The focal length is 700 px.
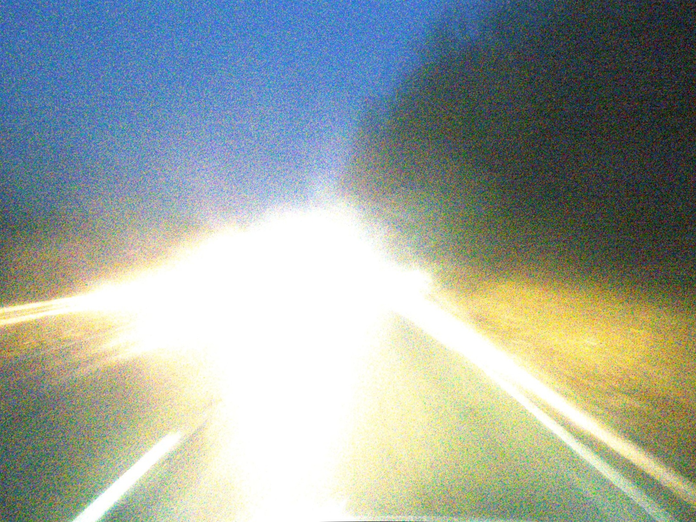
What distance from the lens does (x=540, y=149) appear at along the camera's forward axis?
2513 centimetres

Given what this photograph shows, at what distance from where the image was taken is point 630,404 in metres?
6.94

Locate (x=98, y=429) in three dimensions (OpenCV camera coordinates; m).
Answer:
(-2.25, 1.45, 6.44)

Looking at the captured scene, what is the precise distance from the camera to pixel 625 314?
1078 cm

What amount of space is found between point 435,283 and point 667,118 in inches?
745

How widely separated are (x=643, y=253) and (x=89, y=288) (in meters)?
51.6

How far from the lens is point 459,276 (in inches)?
1233

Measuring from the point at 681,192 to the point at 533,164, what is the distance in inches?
444

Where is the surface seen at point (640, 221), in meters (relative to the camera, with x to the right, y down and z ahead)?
(7.00, -0.90, 16.54)

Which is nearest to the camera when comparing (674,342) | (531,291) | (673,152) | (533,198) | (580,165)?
(674,342)

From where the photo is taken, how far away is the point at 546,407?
7.54m

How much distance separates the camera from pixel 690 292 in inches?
377

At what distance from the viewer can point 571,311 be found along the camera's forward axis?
42.2 feet

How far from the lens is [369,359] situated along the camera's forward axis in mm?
10960

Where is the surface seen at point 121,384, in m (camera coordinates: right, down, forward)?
(-2.78, 1.45, 8.77)

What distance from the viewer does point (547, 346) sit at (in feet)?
38.3

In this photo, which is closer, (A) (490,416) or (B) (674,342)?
(A) (490,416)

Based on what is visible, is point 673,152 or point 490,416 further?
point 673,152

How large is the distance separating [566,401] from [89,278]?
192 feet

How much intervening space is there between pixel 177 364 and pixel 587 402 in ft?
19.8

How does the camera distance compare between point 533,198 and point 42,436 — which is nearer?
point 42,436

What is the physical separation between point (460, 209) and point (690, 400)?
138 ft

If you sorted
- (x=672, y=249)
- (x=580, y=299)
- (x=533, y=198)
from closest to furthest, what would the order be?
(x=672, y=249) < (x=580, y=299) < (x=533, y=198)
